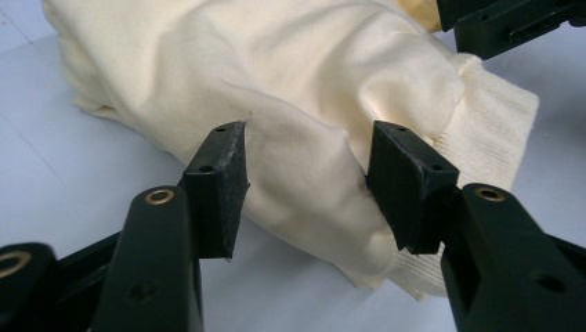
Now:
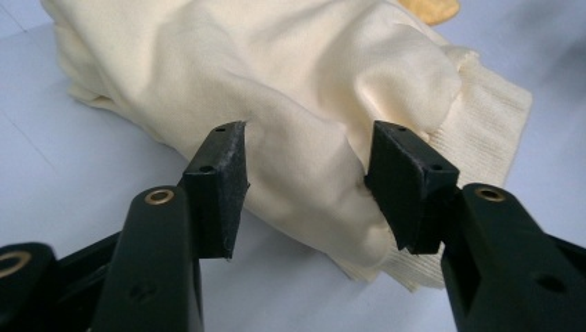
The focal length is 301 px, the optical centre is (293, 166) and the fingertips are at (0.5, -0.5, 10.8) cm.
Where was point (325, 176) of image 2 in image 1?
[326, 180]
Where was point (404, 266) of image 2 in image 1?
[410, 274]
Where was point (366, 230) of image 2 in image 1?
[369, 236]
